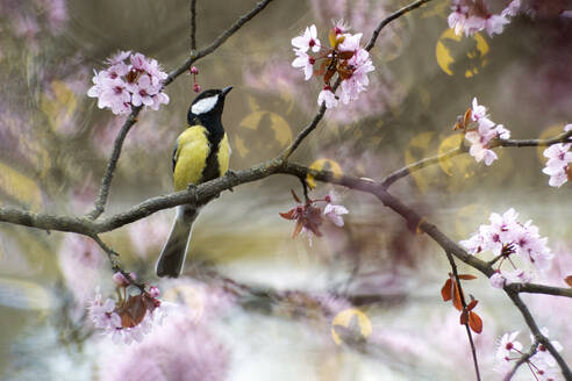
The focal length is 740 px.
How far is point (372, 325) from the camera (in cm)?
62.7
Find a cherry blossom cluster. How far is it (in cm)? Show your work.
Pixel: (510, 245)
Edges: (479, 230), (549, 266)
Size in the image = √((549 − 479)² + (266 − 230)²) = 79 px
Physical size ≈ 4.8 cm
Distance = focal length × physical size / size in the image = 740 × 4.8 / 79 = 45.0 cm
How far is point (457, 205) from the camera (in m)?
0.600
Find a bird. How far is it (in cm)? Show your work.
Pixel: (194, 170)
Edges: (169, 277), (215, 91)
Size in the image = √((215 − 169)² + (277 − 91)²) = 192 px
Physical size ≈ 14.5 cm
Distance = focal length × physical size / size in the image = 740 × 14.5 / 192 = 55.9 cm
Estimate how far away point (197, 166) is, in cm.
55.6
